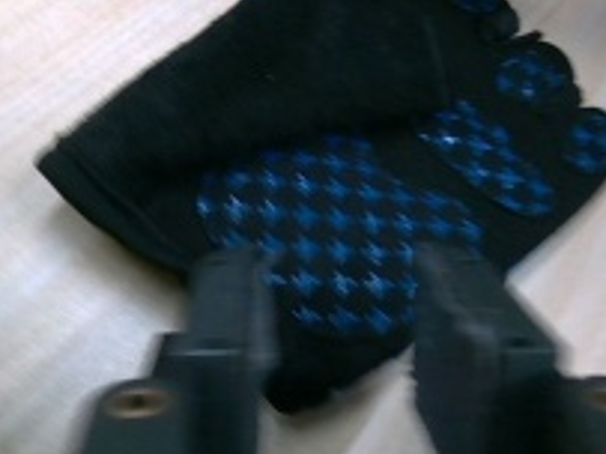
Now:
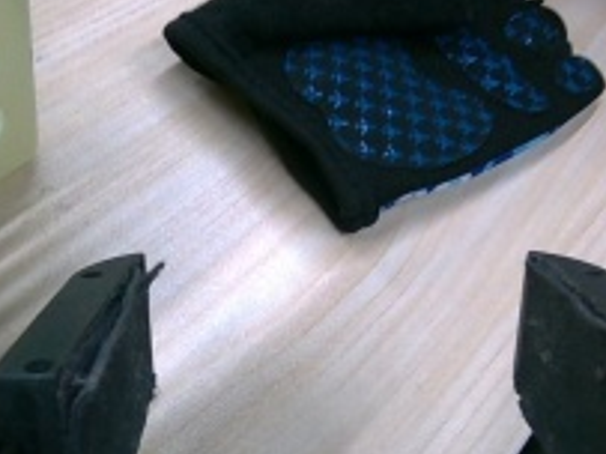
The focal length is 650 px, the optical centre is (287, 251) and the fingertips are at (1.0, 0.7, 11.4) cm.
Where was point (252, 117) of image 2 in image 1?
[167, 273]
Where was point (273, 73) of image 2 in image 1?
[182, 220]
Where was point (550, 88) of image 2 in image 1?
[558, 167]
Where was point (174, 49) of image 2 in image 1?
[56, 189]
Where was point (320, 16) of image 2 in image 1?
[243, 130]
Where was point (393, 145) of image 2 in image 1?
[345, 304]
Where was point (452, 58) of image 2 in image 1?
[428, 139]
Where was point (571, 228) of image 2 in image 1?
out of view
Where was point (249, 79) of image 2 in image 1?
[150, 236]
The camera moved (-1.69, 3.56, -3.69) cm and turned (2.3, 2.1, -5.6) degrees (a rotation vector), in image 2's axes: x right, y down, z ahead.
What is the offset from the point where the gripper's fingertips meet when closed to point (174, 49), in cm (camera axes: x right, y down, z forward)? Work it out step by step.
Same point in image 1: (56, 189)
Lens distortion: small
With the camera's turn undone = (56, 189) rotated by (-2.3, -2.1, 5.6) degrees = (36, 191)
Shift in y = 191 - 49 = 142 px
Pixels from centre = 191 - 251 = -60 px
Depth = (focal length × move down - pixels from centre × move ahead) / shift = (650 × 3.56 - (-60) × (-3.69)) / 142 = (2314 - 221.4) / 142 = 2092.6 / 142 = 14.7 cm
Right of the camera = (x - centre x) × depth / focal length = (174 - 287) × 14.7 / 650 = -2.6 cm
Down from the camera = (y - centre y) × depth / focal length = (49 - 251) × 14.7 / 650 = -4.6 cm
Offset = (right, down, depth) - fingertips = (-2.6, -4.6, 14.7) - (1.0, 0.7, 11.4) = (-3.6, -5.3, 3.3) cm
Between the fingers? no
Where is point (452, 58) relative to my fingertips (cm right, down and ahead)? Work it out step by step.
Same point in image 1: (428, 139)
Lens distortion: small
With the camera's turn undone = (428, 139) rotated by (-2.3, -2.1, 5.6) degrees = (411, 179)
Shift in y = 179 - 58 = 121 px
Pixels from centre = 179 - 251 = -72 px
Depth = (focal length × move down - pixels from centre × move ahead) / shift = (650 × 3.56 - (-72) × (-3.69)) / 121 = (2314 - 265.68) / 121 = 2048.32 / 121 = 16.9 cm
Right of the camera = (x - centre x) × depth / focal length = (452 - 287) × 16.9 / 650 = 4.3 cm
Down from the camera = (y - centre y) × depth / focal length = (58 - 251) × 16.9 / 650 = -5.0 cm
Offset = (right, down, depth) - fingertips = (4.3, -5.0, 16.9) - (1.0, 0.7, 11.4) = (3.3, -5.7, 5.5) cm
Between the fingers? no
